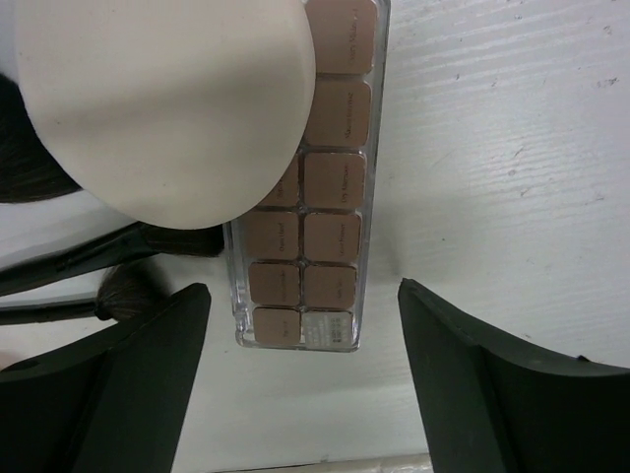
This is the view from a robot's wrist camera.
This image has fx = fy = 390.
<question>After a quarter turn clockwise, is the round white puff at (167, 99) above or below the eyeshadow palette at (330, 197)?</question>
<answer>Above</answer>
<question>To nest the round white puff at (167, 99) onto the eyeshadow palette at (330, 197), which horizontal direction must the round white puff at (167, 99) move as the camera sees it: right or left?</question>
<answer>Right</answer>
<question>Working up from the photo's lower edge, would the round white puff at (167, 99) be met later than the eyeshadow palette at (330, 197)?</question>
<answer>Yes</answer>
